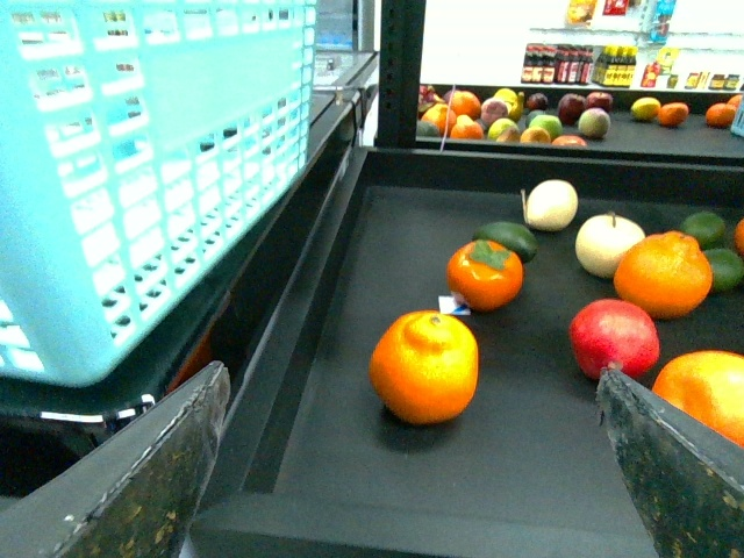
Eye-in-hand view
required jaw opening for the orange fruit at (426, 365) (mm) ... 96
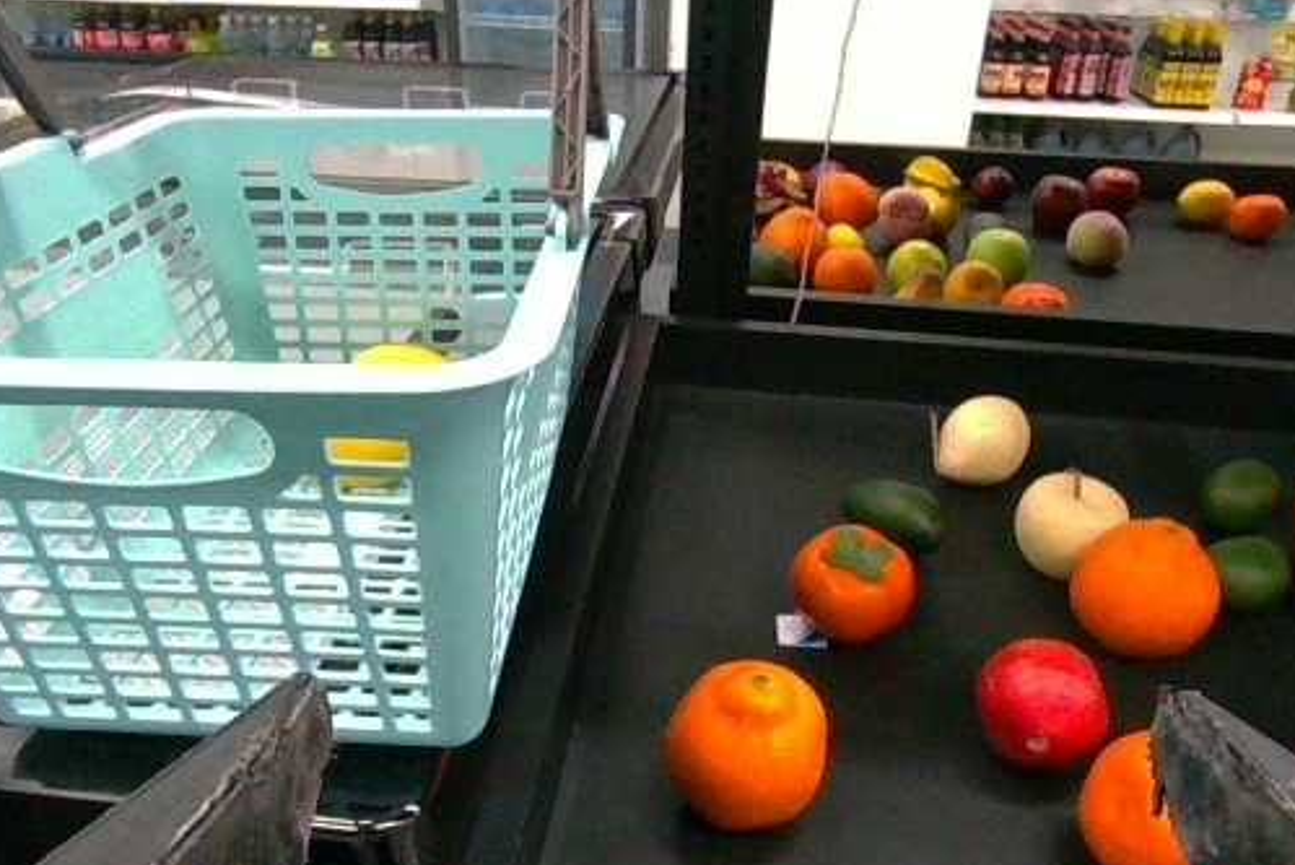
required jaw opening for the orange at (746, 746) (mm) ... 89
